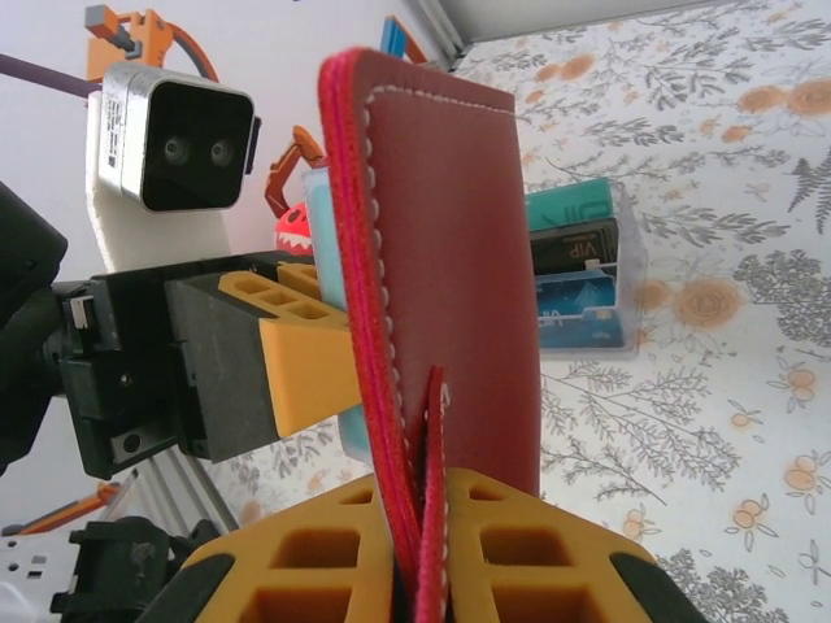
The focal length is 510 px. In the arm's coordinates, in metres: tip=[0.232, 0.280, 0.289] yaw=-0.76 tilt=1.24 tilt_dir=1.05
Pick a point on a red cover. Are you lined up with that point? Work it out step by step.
Red cover: at (417, 265)
Where the gripper would land if it went straight down: below the image
Gap right in the image ≈ 0.022 m
Gap up in the image ≈ 0.022 m
Image right, in the arm's axes = (cos(yaw), sin(yaw)) = (cos(-0.76), sin(-0.76)) = (0.725, -0.689)
Image up, in the arm's axes = (-sin(yaw), cos(yaw)) = (0.689, 0.725)
Move = gap right * image right + gap up * image up = 0.022 * (0.725, -0.689) + 0.022 * (0.689, 0.725) = (0.031, 0.001) m
New position = tip + move = (0.232, 0.280) + (0.031, 0.001) = (0.263, 0.281) m
Distance to move = sqrt(0.031^2 + 0.001^2) = 0.031 m
Lined up (within 0.02 m)? 0.031 >= 0.02, so no
